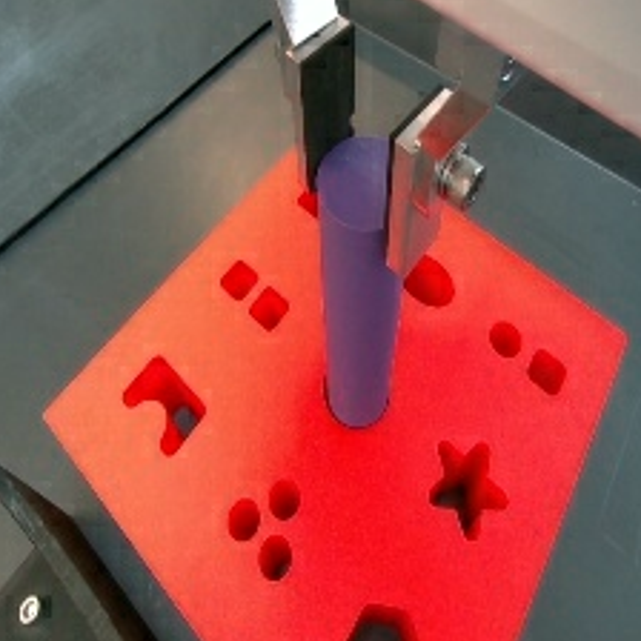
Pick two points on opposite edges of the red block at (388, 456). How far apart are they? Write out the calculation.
Real size ≈ 24.3 cm
Opposite edges: (104, 350), (560, 520)
Size in the image = sqrt((560 - 104)^2 + (520 - 350)^2) = 487 px
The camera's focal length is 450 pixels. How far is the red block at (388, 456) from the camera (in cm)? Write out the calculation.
Depth = focal length * real size / size in the image = 450 * 24.3 / 487 = 22.5 cm
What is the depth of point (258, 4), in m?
0.461
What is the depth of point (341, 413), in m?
0.220
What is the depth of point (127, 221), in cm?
34.8
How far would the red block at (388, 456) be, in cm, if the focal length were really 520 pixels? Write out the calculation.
Depth = focal length * real size / size in the image = 520 * 24.3 / 487 = 25.9 cm
